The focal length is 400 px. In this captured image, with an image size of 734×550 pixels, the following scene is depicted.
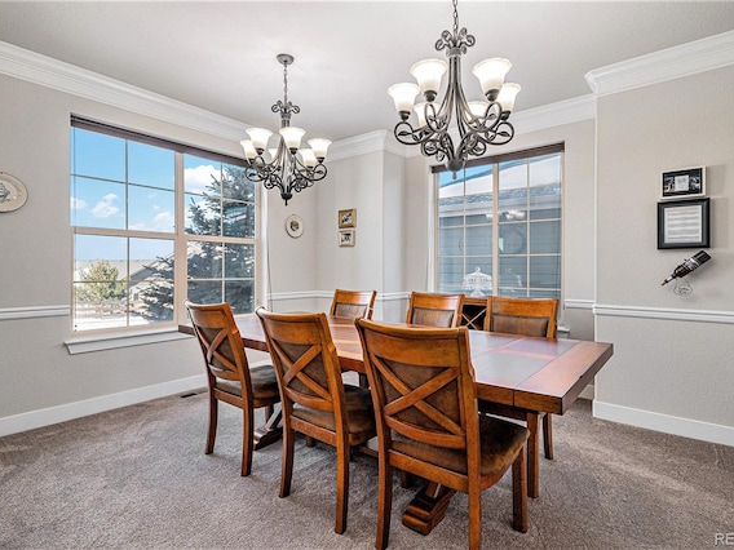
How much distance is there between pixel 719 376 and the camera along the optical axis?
8.31ft

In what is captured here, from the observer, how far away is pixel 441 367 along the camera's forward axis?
1.35 metres

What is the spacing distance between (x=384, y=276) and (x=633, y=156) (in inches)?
99.7

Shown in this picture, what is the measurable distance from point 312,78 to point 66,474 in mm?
3012

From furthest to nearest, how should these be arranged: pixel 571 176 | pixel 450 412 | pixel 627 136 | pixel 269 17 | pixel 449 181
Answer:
pixel 449 181, pixel 571 176, pixel 627 136, pixel 269 17, pixel 450 412

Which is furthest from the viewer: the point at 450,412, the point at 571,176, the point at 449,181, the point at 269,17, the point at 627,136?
the point at 449,181

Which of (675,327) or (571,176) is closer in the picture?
(675,327)

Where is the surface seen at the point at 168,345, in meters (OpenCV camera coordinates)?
(-1.78, 0.64, 3.68)

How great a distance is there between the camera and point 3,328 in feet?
9.35

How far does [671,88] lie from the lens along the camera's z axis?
268cm

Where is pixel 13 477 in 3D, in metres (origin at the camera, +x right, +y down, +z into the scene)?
(-1.93, 1.11, 2.27)

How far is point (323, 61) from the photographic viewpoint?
282 centimetres

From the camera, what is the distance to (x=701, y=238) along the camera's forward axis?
254cm

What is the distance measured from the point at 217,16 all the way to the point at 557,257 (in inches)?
128

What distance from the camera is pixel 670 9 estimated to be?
2203 millimetres

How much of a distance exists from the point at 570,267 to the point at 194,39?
11.1 ft

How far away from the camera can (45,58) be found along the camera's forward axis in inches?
114

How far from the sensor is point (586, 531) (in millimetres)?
1693

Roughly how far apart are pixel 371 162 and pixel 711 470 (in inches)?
150

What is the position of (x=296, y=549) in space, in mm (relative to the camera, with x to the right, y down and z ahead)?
(-286, 1126, 1648)

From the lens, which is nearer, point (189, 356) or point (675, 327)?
point (675, 327)

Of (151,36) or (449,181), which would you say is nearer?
(151,36)

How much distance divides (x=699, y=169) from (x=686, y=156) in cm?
13
